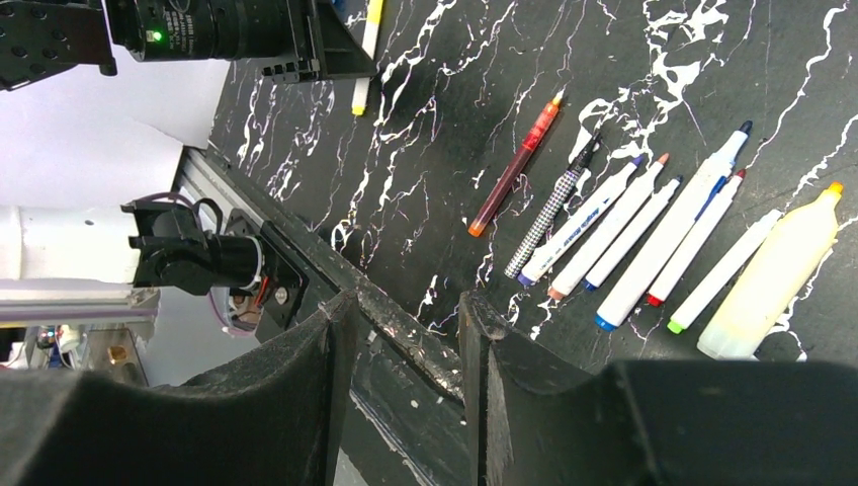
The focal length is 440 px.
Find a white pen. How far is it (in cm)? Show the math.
Position in the image: (638, 191)
Opposite edges: (552, 296), (668, 156)
Apparent span = sqrt((668 - 552)^2 + (296 - 156)^2) = 182 px
Actual span: about 11.1 cm
Distance from the camera = focal length * actual span / apparent span = 440 * 11.1 / 182 = 26.8 cm
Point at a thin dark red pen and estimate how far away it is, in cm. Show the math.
Position in the image: (549, 111)
Opposite edges: (472, 235), (563, 91)
Apparent span = sqrt((563 - 472)^2 + (235 - 91)^2) = 170 px
Actual span: about 12.1 cm
Distance from the camera = focal length * actual span / apparent span = 440 * 12.1 / 170 = 31.3 cm
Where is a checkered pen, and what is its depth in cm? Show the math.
Position in the image: (564, 186)
Opposite edges: (507, 274), (599, 133)
Apparent span = sqrt((599 - 507)^2 + (274 - 133)^2) = 168 px
Actual span: about 11.4 cm
Distance from the camera = focal length * actual span / apparent span = 440 * 11.4 / 168 = 29.9 cm
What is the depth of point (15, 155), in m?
0.571
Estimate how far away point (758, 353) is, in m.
0.226
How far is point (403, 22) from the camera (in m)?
0.421
